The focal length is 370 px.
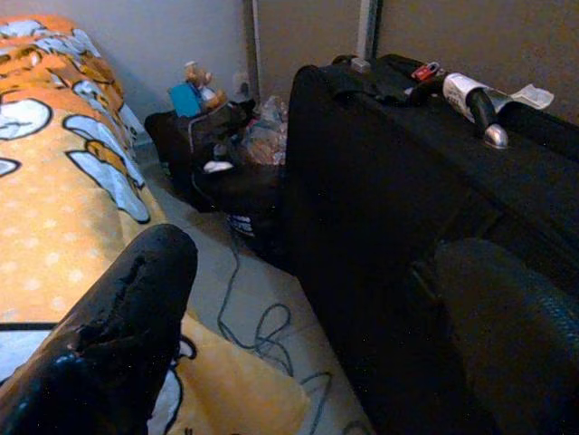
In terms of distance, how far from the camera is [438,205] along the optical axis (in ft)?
1.407

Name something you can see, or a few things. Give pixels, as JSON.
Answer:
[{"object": "black suitcase", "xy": [407, 180]}]

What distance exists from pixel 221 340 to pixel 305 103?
48.8 cm

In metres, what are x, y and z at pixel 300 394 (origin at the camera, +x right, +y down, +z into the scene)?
(0.015, 0.238, 0.486)

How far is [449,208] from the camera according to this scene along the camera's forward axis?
415 millimetres

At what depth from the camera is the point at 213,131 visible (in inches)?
49.61

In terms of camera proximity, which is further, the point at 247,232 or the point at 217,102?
the point at 217,102

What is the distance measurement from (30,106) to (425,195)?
1.896ft

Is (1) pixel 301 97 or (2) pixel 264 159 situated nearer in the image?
(1) pixel 301 97

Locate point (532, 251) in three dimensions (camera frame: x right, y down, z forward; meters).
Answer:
(0.221, 0.034, 0.334)

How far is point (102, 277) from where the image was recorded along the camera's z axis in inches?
2.82

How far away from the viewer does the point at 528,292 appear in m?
0.072

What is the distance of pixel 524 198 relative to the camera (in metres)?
0.362

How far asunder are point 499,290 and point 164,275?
0.231ft

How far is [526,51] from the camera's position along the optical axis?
59.2 centimetres

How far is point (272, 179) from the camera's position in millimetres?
1002

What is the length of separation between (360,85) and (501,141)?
9.00 inches
